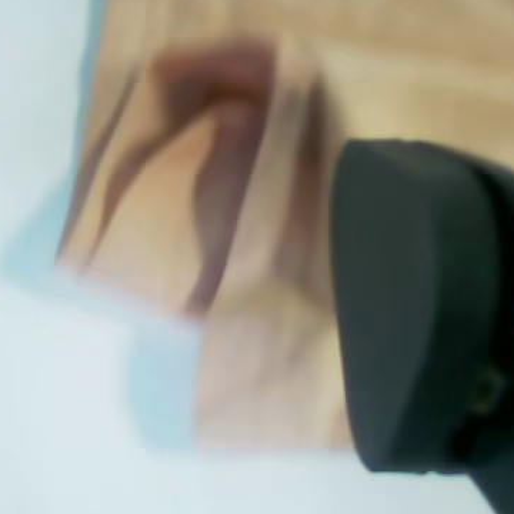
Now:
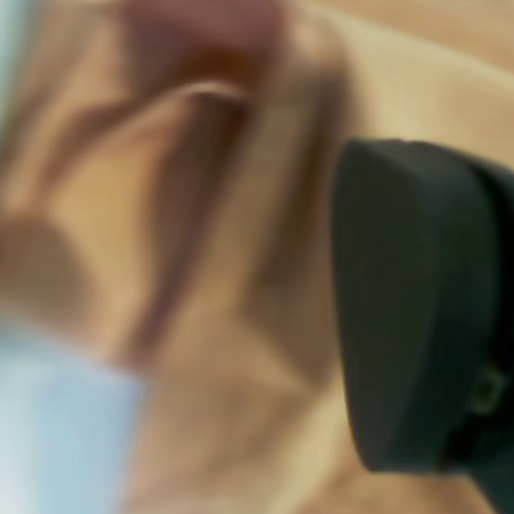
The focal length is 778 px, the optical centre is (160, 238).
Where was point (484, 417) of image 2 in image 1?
on the gripper
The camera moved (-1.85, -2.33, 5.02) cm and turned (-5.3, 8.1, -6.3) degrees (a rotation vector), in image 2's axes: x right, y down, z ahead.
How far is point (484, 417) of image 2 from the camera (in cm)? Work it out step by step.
Match in image 1: it moves with the camera, so can't triangulate
Depth ~ 8.5 cm
